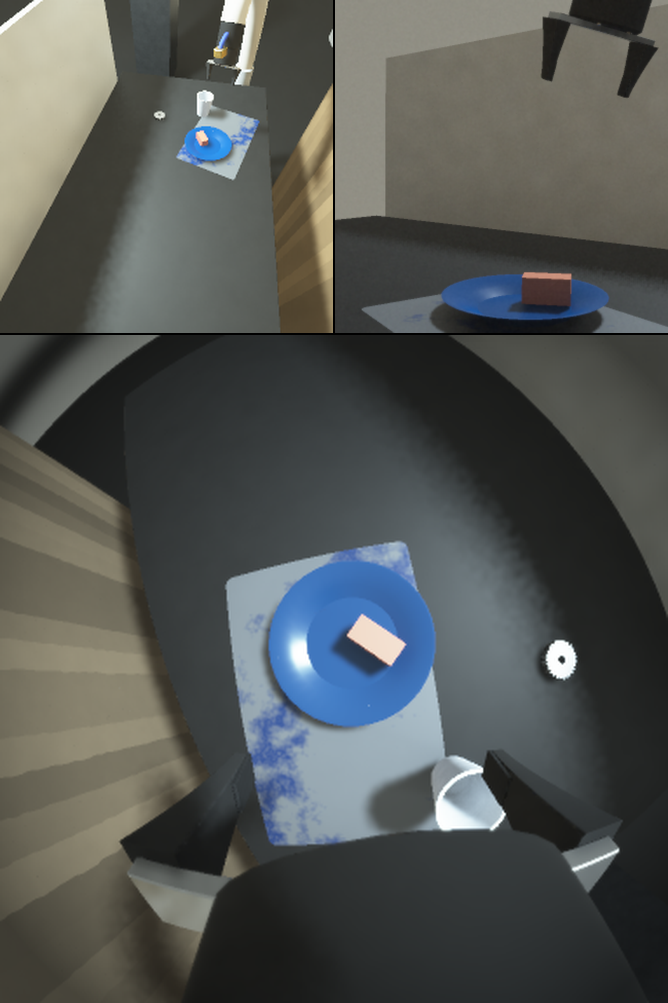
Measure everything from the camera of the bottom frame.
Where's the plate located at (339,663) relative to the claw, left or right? left
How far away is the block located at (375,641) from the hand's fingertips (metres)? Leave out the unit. 0.207
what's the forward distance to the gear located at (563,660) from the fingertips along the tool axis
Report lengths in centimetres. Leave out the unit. 19.9
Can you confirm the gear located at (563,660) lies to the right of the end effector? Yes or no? Yes
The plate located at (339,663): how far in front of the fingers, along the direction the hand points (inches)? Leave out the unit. 9.2
